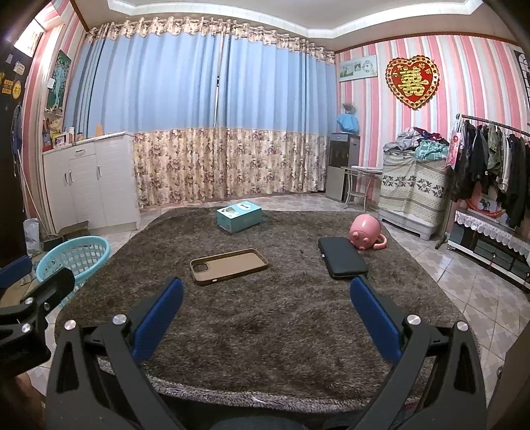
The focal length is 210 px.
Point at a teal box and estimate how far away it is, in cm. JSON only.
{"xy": [239, 216], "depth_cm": 53.3}
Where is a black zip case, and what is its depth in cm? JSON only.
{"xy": [342, 257], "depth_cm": 40.4}
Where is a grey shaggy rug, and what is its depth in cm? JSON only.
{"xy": [265, 323], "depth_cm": 25.4}
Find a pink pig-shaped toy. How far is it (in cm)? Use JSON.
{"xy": [364, 232], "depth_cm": 44.9}
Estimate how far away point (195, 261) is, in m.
0.389
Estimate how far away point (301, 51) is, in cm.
233.3
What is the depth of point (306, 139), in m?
2.834
